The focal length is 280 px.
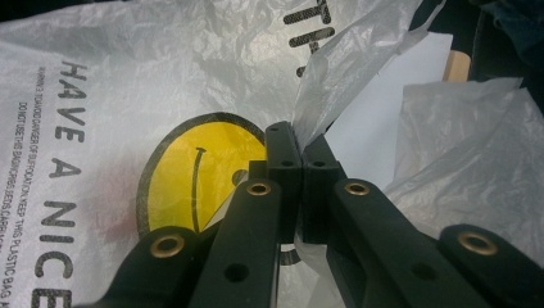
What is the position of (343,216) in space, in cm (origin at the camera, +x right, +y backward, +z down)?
(1.9, -7.4, 1.7)

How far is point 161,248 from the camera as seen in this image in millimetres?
62

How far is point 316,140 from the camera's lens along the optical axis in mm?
116

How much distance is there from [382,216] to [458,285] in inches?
0.87

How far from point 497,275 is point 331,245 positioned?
0.137 ft

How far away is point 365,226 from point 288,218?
1.28 inches

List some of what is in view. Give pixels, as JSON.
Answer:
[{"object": "film", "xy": [334, 77]}]

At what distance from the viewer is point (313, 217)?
0.089 metres

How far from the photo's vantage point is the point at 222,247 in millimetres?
60

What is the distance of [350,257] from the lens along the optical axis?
76 mm

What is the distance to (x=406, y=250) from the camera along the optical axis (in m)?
0.059

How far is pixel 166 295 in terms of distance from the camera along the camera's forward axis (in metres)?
0.050

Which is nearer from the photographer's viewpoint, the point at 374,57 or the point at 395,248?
the point at 395,248

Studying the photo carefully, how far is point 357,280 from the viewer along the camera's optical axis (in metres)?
0.072

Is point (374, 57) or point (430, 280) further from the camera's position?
point (374, 57)

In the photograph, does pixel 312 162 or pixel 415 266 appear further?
pixel 312 162

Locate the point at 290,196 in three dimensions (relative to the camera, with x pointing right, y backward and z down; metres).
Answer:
(0.006, -0.091, 0.014)

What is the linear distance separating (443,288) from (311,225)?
44 millimetres
